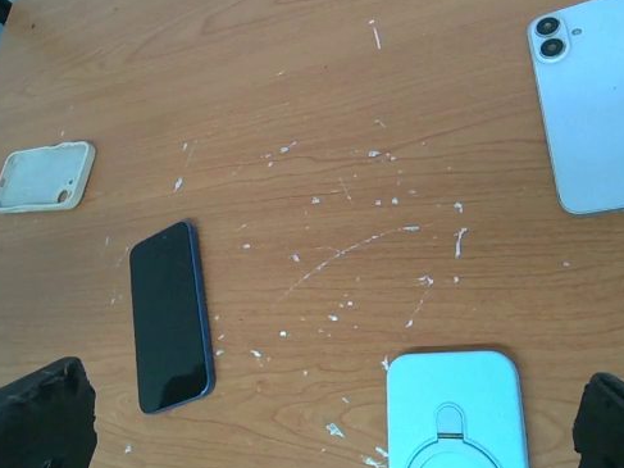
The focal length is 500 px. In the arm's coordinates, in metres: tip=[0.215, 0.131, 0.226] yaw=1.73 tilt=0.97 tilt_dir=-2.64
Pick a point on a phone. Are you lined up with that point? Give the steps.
Phone: pixel (619, 148)
Spot straight below the gripper: (513, 412)
Offset right in the image: about 0.079 m
Offset up in the image: about 0.141 m
Image right, in the arm's axes = (cos(yaw), sin(yaw)) = (cos(1.73), sin(1.73)) = (-0.159, 0.987)
Image up, in the arm's axes = (-sin(yaw), cos(yaw)) = (-0.987, -0.159)
Move = offset right * image right + offset up * image up = 0.079 * (-0.159, 0.987) + 0.141 * (-0.987, -0.159) = (-0.152, 0.056) m
Goal = tip + move = (0.215, 0.131) + (-0.152, 0.056) = (0.063, 0.187) m
Length of the move = sqrt((-0.152)^2 + 0.056^2) = 0.162 m
Lined up (within 0.02 m)? 0.162 >= 0.02, so no
